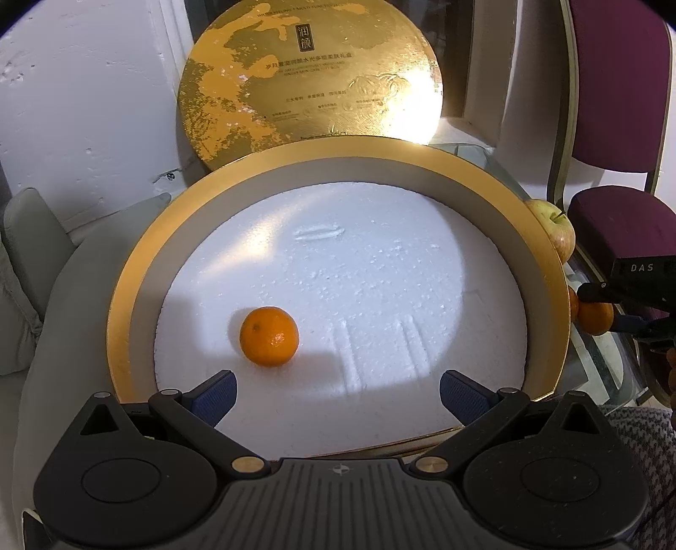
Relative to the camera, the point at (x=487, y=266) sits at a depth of 11.0 inches.
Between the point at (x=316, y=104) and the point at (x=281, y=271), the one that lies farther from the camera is the point at (x=316, y=104).
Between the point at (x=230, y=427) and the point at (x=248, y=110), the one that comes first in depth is the point at (x=230, y=427).
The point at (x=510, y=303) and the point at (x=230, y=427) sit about 10.0 inches from each other.
